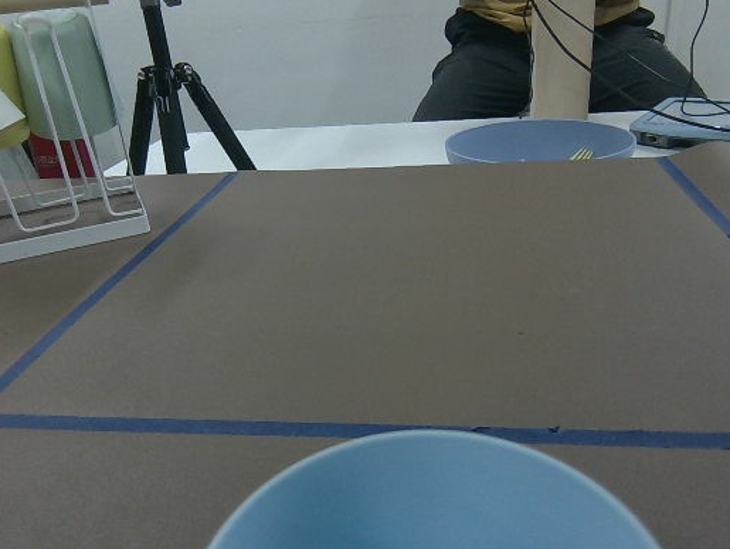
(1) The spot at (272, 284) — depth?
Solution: about 417 millimetres
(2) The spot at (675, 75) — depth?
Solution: about 1331 millimetres
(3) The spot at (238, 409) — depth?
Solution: about 297 millimetres
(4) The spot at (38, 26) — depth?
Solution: about 483 millimetres
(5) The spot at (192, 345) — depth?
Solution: about 353 millimetres
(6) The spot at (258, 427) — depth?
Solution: about 284 millimetres
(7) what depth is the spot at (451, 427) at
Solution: about 273 millimetres
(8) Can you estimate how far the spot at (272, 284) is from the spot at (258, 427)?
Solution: about 146 millimetres
